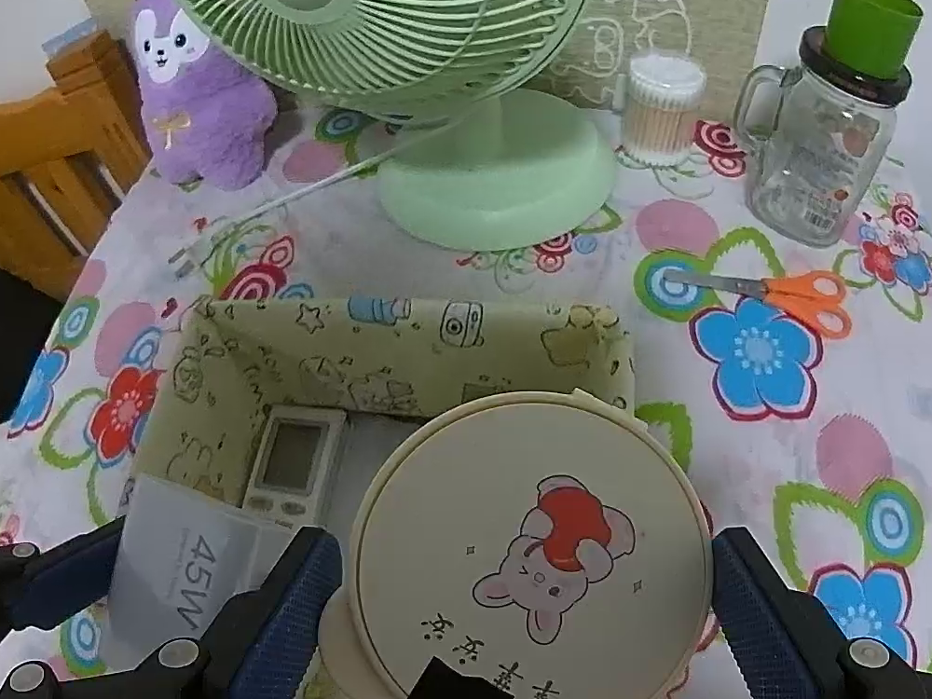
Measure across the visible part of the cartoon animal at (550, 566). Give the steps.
Actual span ≈ 2.6 cm
Opposite edges: (523, 606), (598, 499)
Span in the image = √((598 − 523)² + (606 − 499)²) = 131 px
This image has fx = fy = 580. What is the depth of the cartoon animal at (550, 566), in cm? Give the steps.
Distance = focal length × actual span ÷ span in the image = 580 × 2.6 ÷ 131 = 11.5 cm
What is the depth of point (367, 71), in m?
0.223
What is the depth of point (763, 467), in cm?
29.1
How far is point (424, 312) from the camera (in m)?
0.227
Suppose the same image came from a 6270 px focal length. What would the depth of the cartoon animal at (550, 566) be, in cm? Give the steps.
Distance = focal length × actual span ÷ span in the image = 6270 × 2.6 ÷ 131 = 124.4 cm
